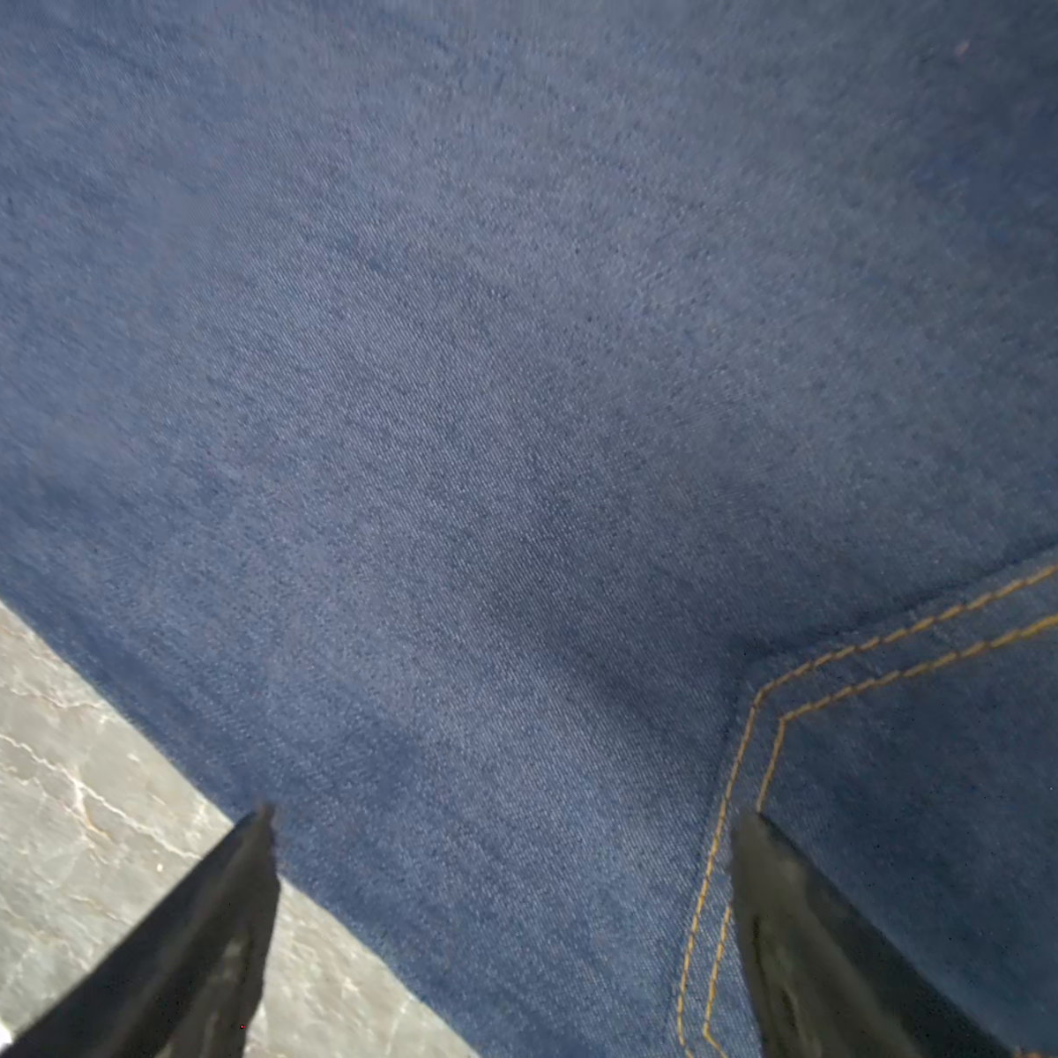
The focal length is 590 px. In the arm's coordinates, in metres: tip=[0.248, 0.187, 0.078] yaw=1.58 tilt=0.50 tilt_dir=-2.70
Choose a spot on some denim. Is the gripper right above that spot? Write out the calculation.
Denim: pixel (471, 372)
Where the gripper would land: (538, 725)
Offset right in the picture ~ -0.016 m
Offset up in the picture ~ 0.082 m
Picture right, in the arm's axes = (cos(yaw), sin(yaw)) = (cos(1.58), sin(1.58)) = (-0.009, 1.000)
Picture up, in the arm's axes = (-sin(yaw), cos(yaw)) = (-1.000, -0.009)
Move = offset right * picture right + offset up * picture up = -0.016 * (-0.009, 1.000) + 0.082 * (-1.000, -0.009) = (-0.082, -0.017) m
Target = tip + move = (0.248, 0.187) + (-0.082, -0.017) = (0.166, 0.170) m
Distance to move = sqrt((-0.082)**2 + (-0.017)**2) = 0.084 m
Lined up (within 0.02 m)? 0.084 >= 0.02, so no
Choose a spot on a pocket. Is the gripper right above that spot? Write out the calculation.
Pocket: pixel (1047, 765)
Where the gripper would land: (538, 725)
Offset right in the picture ~ 0.108 m
Offset up in the picture ~ 0.000 m
Picture right, in the arm's axes = (cos(yaw), sin(yaw)) = (cos(1.58), sin(1.58)) = (-0.009, 1.000)
Picture up, in the arm's axes = (-sin(yaw), cos(yaw)) = (-1.000, -0.009)
Move = offset right * picture right + offset up * picture up = 0.108 * (-0.009, 1.000) + 0.000 * (-1.000, -0.009) = (-0.001, 0.108) m
Target = tip + move = (0.248, 0.187) + (-0.001, 0.108) = (0.247, 0.295) m
Distance to move = sqrt((-0.001)**2 + 0.108**2) = 0.108 m
Lined up (within 0.02 m)? 0.108 >= 0.02, so no
